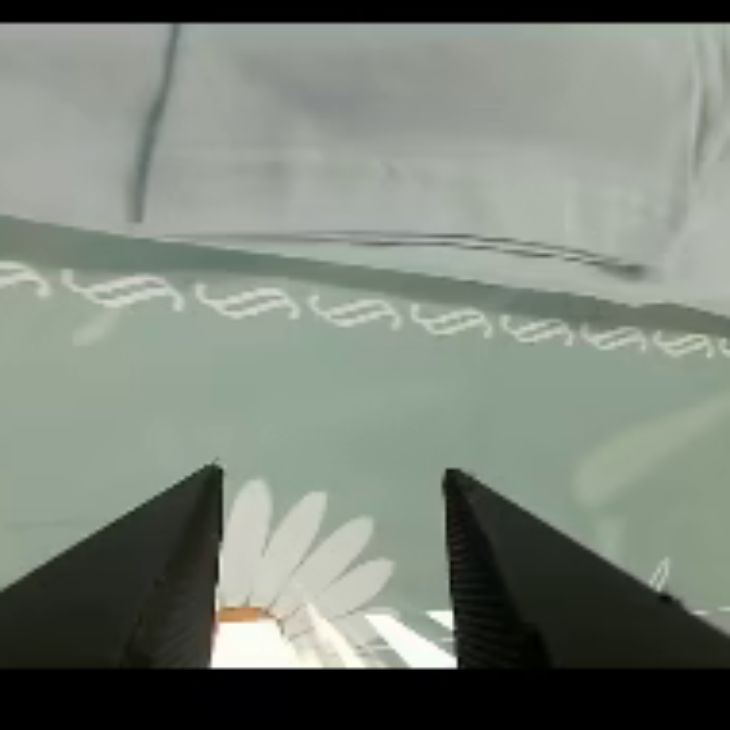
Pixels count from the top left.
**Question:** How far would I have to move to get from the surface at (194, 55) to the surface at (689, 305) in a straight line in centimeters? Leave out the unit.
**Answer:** 20.2

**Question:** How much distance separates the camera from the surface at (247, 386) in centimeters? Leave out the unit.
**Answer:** 26.2

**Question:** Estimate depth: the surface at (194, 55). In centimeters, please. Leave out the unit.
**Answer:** 23.0

